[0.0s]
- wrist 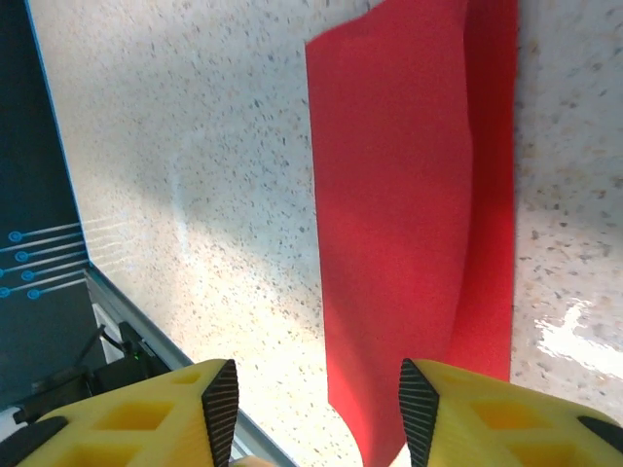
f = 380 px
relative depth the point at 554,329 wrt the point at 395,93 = -2 cm
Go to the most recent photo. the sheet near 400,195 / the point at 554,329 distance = 7 cm
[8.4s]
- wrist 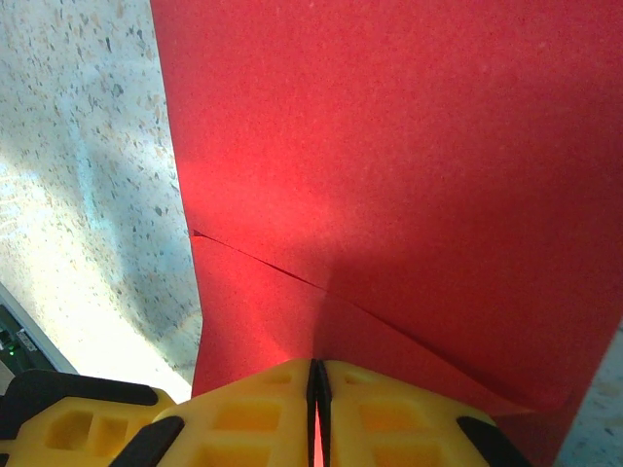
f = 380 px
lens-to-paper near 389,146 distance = 6 cm
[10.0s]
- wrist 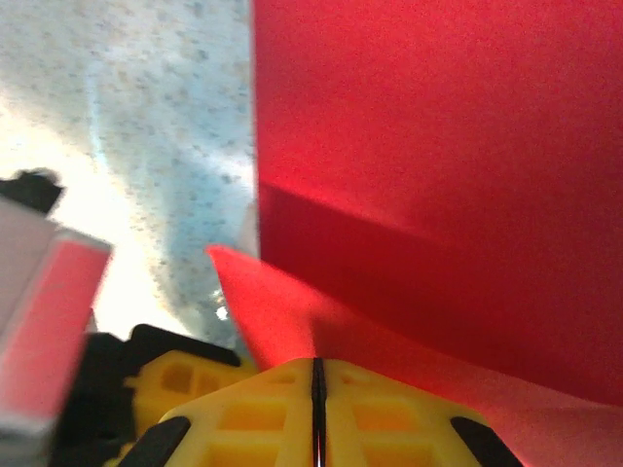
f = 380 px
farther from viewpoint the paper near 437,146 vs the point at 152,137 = the point at 152,137
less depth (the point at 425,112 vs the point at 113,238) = the point at 425,112
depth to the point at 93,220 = 22 cm
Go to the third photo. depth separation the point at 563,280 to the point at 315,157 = 3 cm
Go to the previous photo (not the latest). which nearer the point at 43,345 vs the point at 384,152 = the point at 384,152
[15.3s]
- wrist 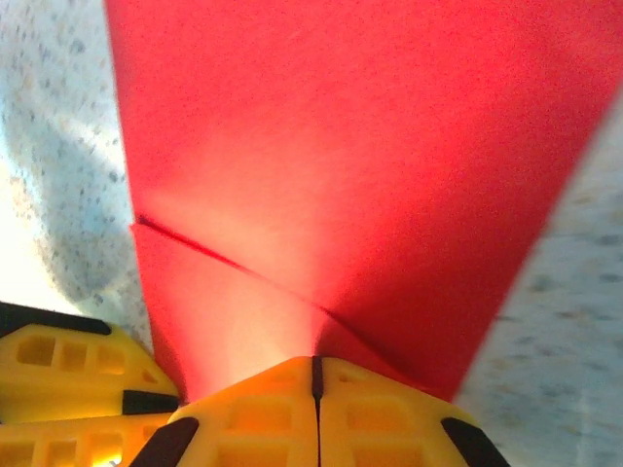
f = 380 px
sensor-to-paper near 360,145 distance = 7 cm
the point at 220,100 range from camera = 8 cm
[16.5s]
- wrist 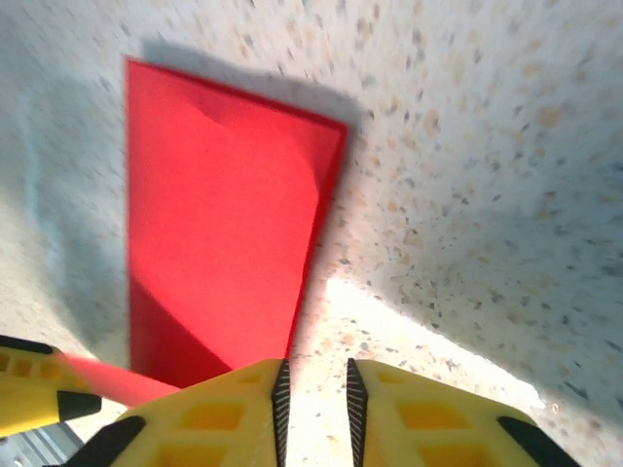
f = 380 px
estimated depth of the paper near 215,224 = 14 cm
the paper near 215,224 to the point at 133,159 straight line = 5 cm
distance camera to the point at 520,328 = 9 cm
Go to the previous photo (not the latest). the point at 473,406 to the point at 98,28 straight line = 13 cm
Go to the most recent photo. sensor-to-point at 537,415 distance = 9 cm
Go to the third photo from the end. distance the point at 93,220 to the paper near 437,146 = 21 cm
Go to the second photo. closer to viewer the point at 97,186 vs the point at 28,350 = the point at 97,186
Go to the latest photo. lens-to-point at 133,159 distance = 16 cm
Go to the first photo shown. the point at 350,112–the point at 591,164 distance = 9 cm
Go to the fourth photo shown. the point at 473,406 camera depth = 8 cm
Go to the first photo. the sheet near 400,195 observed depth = 16 cm
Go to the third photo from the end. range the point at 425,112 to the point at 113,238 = 19 cm
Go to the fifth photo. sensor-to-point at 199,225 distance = 14 cm
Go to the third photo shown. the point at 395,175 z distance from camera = 8 cm
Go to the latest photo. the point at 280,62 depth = 11 cm
